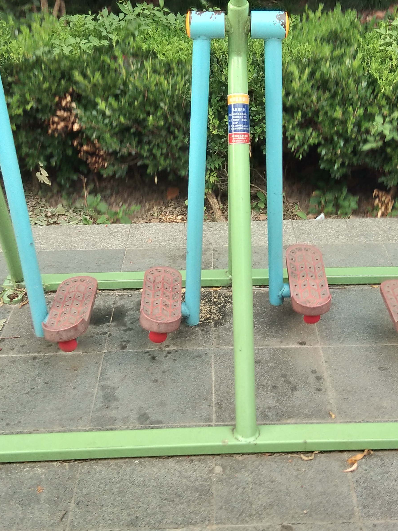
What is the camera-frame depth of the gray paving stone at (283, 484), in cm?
196.0
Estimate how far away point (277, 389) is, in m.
2.247
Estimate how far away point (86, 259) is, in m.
3.300
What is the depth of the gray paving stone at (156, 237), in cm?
372.0
